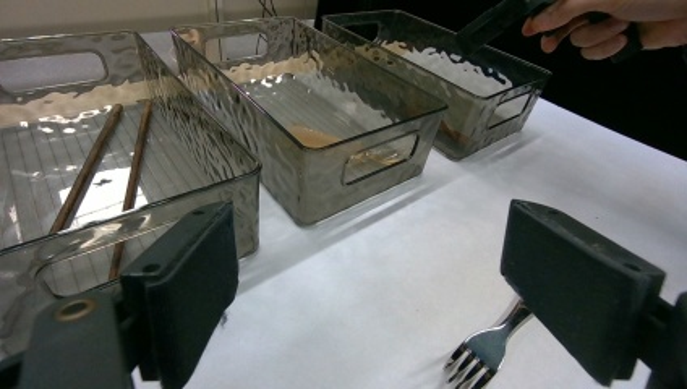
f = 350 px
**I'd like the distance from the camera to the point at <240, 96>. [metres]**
0.284 m

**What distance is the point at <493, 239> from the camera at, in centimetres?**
30.2 cm

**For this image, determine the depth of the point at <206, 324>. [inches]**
3.0 in

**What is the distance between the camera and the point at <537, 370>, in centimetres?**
21.8 cm

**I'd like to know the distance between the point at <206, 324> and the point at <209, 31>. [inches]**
15.8 in

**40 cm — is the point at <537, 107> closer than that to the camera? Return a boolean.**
false

